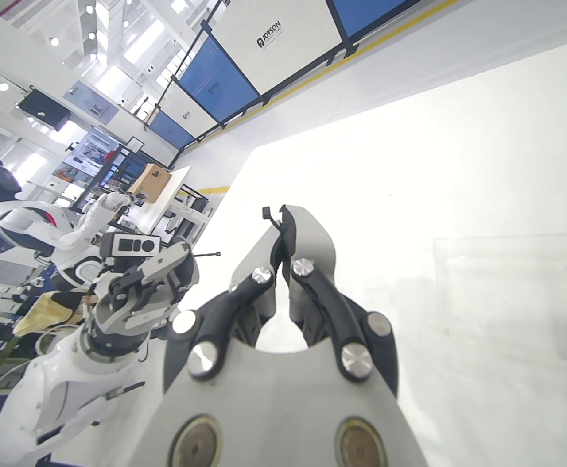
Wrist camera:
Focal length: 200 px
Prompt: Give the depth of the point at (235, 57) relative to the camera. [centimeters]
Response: 256.4 centimeters.

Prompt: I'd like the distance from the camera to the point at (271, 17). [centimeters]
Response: 208.2 centimeters.

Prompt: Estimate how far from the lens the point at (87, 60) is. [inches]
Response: 148.7 inches.

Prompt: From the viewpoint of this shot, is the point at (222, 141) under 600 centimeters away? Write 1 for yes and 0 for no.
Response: 1

